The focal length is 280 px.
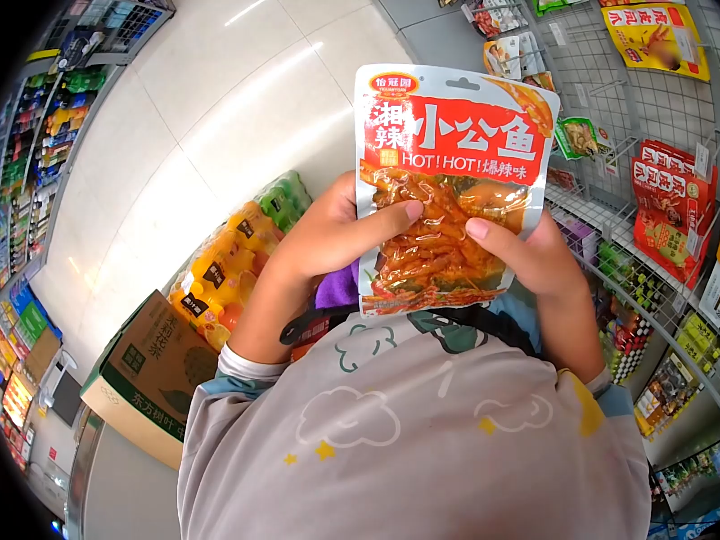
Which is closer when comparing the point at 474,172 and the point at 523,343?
the point at 474,172

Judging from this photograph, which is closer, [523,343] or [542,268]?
[542,268]

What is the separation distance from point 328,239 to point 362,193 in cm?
4.4

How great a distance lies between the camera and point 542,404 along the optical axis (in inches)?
6.80

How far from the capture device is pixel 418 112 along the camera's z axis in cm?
16.3

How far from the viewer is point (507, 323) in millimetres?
267

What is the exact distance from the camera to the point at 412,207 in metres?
0.195

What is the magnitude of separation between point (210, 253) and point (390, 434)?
0.510m

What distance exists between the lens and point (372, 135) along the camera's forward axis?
18.5 cm

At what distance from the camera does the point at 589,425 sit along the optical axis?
15.8 centimetres

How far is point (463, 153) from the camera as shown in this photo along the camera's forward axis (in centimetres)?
17.8

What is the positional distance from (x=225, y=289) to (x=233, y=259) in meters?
0.078

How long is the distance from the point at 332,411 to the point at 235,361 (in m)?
0.162

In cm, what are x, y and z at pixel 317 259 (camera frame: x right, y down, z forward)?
(-3.2, -0.8, 20.9)

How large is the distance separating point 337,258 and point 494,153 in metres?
0.141

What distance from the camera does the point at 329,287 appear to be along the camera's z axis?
0.822 feet

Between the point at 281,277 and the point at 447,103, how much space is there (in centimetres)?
19.1

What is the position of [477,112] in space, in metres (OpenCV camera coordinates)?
(0.079, -0.111, 0.157)

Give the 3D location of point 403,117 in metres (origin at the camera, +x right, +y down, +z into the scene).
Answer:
(0.028, -0.105, 0.168)

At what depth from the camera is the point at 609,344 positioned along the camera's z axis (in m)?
0.924

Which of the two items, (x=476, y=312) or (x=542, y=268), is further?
(x=476, y=312)
